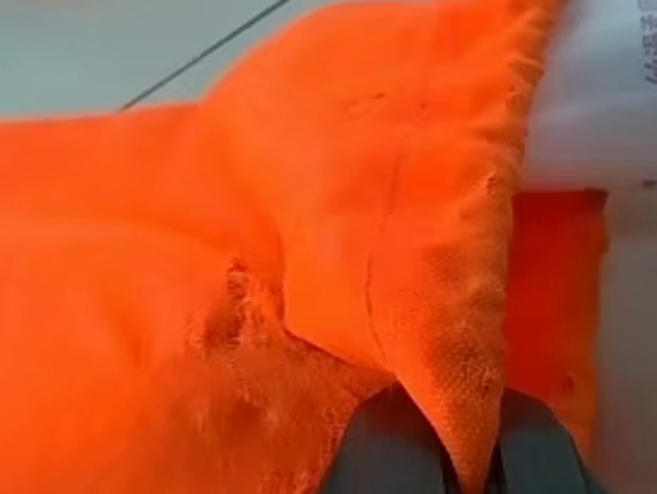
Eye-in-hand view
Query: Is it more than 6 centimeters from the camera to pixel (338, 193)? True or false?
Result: true
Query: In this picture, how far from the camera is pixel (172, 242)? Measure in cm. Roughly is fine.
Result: ~14 centimeters
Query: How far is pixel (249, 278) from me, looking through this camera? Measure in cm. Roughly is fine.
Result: ~12 centimeters
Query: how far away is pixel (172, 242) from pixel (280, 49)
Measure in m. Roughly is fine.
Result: ~0.04 meters
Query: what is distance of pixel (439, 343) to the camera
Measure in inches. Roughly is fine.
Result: ~3 inches
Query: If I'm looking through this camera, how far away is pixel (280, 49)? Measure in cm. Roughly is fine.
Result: ~16 centimeters
